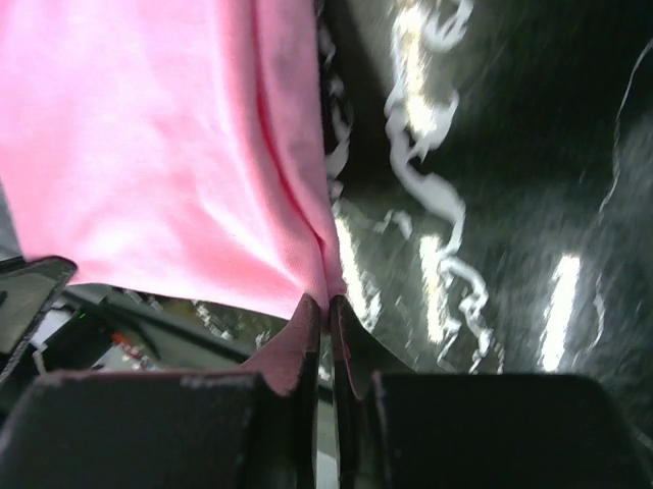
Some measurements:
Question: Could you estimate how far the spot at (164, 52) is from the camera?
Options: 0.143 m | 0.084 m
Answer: 0.143 m

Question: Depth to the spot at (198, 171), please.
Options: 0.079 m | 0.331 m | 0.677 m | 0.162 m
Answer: 0.162 m

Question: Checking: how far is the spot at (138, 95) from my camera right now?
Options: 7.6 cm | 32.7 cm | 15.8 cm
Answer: 15.8 cm

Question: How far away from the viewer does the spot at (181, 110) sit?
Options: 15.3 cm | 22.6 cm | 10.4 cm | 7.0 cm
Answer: 15.3 cm

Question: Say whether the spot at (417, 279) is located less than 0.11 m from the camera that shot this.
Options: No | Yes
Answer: No

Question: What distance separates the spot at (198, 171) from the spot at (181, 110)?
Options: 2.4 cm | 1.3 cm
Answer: 2.4 cm

